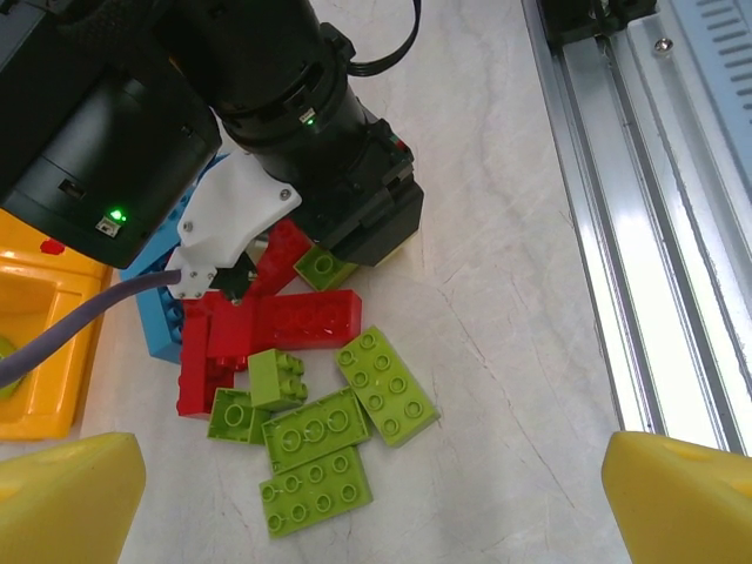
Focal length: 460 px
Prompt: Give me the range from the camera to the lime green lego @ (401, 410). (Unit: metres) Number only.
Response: 0.253

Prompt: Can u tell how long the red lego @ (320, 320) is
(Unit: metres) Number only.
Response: 0.069

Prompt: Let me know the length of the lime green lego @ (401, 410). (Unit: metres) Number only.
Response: 0.064

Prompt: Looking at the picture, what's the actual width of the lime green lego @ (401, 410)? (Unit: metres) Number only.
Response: 0.033

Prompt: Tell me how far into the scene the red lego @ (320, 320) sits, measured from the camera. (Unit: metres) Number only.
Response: 0.289

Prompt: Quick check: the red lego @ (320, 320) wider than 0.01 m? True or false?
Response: true

